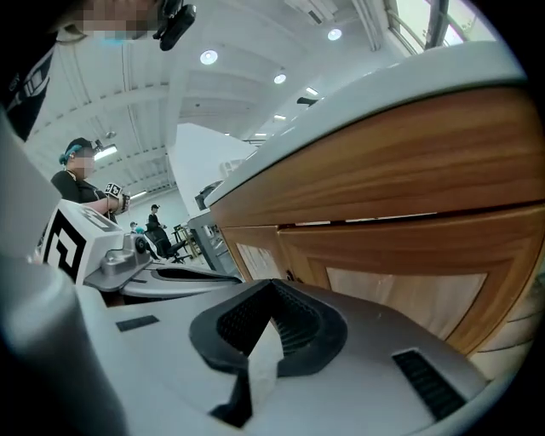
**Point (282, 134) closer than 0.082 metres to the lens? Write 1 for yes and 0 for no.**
0

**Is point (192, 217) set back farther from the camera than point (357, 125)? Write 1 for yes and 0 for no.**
1

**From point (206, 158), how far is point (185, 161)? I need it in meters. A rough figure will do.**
0.67

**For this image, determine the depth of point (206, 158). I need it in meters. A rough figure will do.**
3.38

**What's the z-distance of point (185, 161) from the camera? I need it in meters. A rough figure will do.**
2.87

